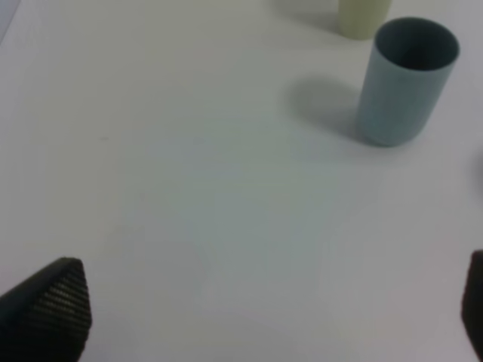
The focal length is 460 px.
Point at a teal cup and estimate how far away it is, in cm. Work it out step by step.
Pixel: (404, 84)
Edge pixels: (371, 142), (429, 20)
Size in pixels = √((429 - 371)² + (142 - 20)²) = 135 px
Actual size ≈ 12.0 cm
Depth = focal length · actual size / size in pixels = 460 · 12.0 / 135 = 40.9 cm
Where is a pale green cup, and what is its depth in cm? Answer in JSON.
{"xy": [362, 16], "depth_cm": 52.0}
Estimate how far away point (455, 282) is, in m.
0.36
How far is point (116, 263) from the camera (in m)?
0.38
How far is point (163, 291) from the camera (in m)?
0.36
